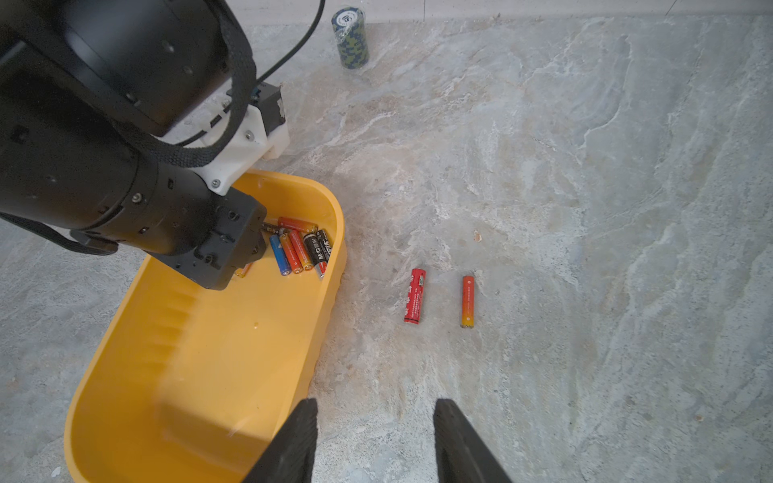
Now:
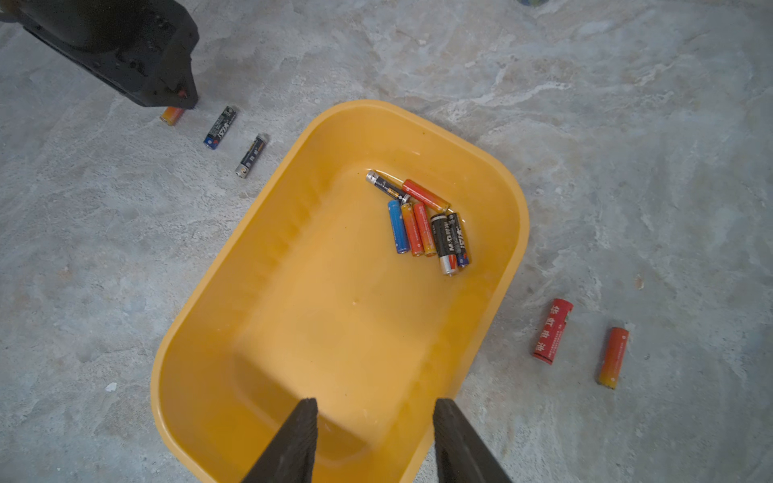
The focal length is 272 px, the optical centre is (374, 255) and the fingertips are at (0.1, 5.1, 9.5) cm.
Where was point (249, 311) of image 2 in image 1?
[166, 362]
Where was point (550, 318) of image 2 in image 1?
[410, 286]
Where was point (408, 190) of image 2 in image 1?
[282, 225]
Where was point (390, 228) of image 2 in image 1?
[273, 257]
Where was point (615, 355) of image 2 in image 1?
[466, 298]
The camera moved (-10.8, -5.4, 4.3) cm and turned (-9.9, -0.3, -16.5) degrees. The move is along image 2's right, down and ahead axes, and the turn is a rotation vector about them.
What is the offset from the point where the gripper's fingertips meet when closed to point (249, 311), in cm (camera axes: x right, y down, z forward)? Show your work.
Match in image 1: (166, 362)
Lens distortion: small
Without the rotation = (166, 362) rotated by (9.9, 0.3, 16.5) degrees = (160, 251)
Shift in x = 160 - 249 = -89 px
Pixels from centre = 160 - 374 = -214 px
Depth = (focal length * move right - pixels from centre * move ahead) / shift = (272 * (-10.8) - (-214) * 4.3) / (-89) = (-2937.6 - (-920.2)) / (-89) = -2017.4 / (-89) = 22.7 cm
Right of the camera ≈ -10.5 cm
Down from the camera ≈ 4.3 cm
From the fingertips = (right, down, depth) - fingertips = (-10.5, 4.3, 22.7) - (0.1, 5.1, 9.5) = (-10.6, -0.8, 13.2) cm
If I closed now, would that point be between the fingertips? no
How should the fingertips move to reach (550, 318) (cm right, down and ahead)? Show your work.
Match in image 1: (410, 286)
Lens distortion: small
Without the rotation = (410, 286) rotated by (9.9, 0.3, 16.5) degrees = (408, 249)
Shift in x = 408 - 550 = -142 px
Pixels from centre = 408 - 374 = 34 px
Depth = (focal length * move right - pixels from centre * move ahead) / shift = (272 * (-10.8) - 34 * 4.3) / (-142) = (-2937.6 - 146.2) / (-142) = -3083.8 / (-142) = 21.7 cm
Right of the camera ≈ 14.1 cm
Down from the camera ≈ 4.7 cm
From the fingertips = (right, down, depth) - fingertips = (14.1, 4.7, 21.7) - (0.1, 5.1, 9.5) = (14.0, -0.4, 12.2) cm
If I closed now, would that point be between the fingertips? no
